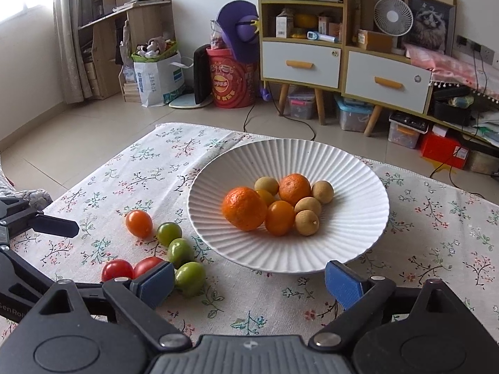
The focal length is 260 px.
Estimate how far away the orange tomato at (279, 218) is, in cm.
26.0
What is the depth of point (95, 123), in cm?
145.4
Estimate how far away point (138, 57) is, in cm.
130.1
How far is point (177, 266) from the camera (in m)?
0.237
